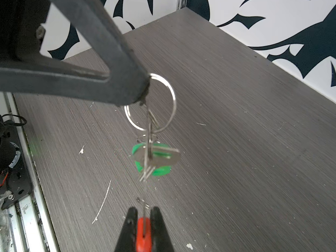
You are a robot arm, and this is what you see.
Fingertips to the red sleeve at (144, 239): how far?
0.9 inches

